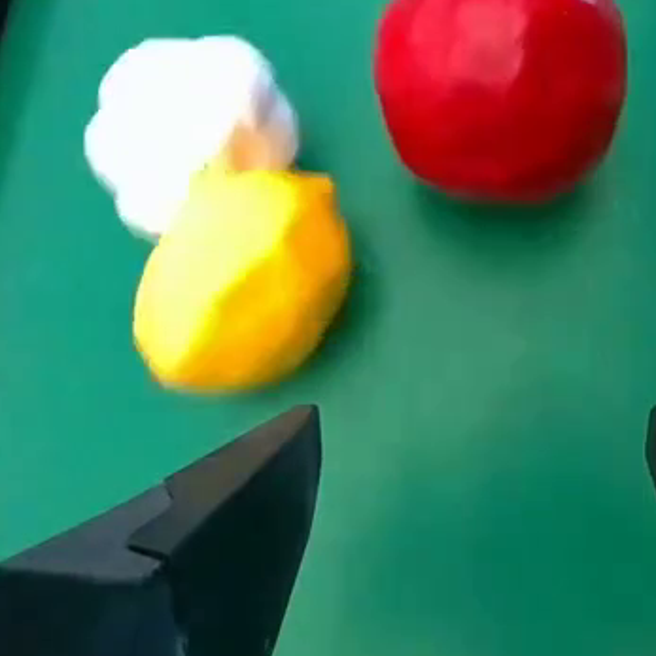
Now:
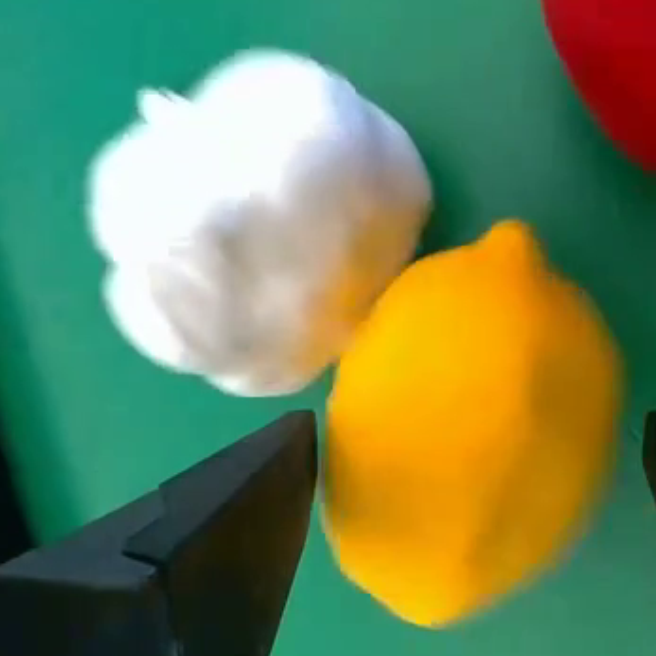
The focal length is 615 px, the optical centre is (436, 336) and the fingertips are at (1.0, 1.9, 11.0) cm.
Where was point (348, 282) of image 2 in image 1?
[220, 174]
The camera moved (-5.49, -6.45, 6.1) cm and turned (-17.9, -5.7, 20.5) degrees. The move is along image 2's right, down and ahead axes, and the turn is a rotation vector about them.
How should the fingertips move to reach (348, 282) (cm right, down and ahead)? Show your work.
Same point in image 1: (220, 174)
Lens distortion: small
With the camera's turn undone = (220, 174) rotated by (17.9, 5.7, -20.5) degrees = (183, 46)
Disparity in y = 46 − 282 = -236 px
Pixels from centre = 46 − 336 = -290 px
Depth = (focal length × move down − pixels from centre × move ahead) ÷ disparity = (615 × (-6.45) − (-290) × 6.1) ÷ (-236) = (-3966.75 − (-1769)) ÷ (-236) = -2197.75 ÷ (-236) = 9.3 cm
Right of the camera = (x − centre x) × depth ÷ focal length = (348 − 436) × 9.3 ÷ 615 = -1.3 cm
Down from the camera = (y − centre y) × depth ÷ focal length = (282 − 336) × 9.3 ÷ 615 = -0.8 cm
From the fingertips = (right, down, depth) − fingertips = (-1.3, -0.8, 9.3) − (1.0, 1.9, 11.0) = (-2.3, -2.7, -1.7) cm
Would closing now pinch that exact spot? no
